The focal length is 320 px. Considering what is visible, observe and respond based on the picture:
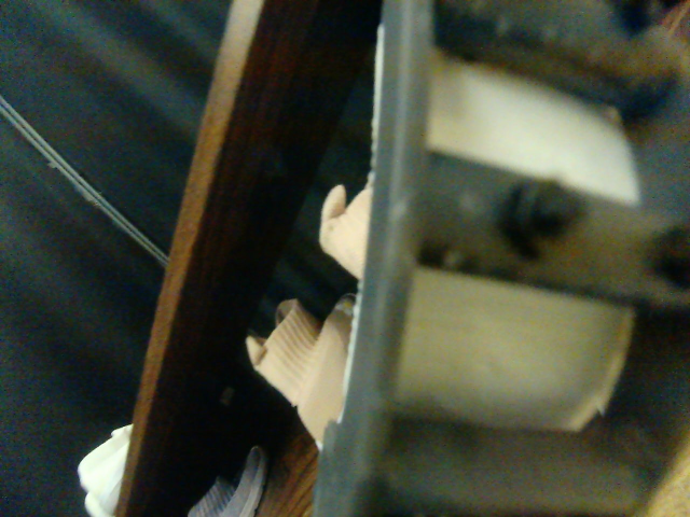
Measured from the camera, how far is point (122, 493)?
0.26 meters

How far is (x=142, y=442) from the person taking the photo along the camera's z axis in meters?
0.23

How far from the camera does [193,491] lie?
31.2 cm
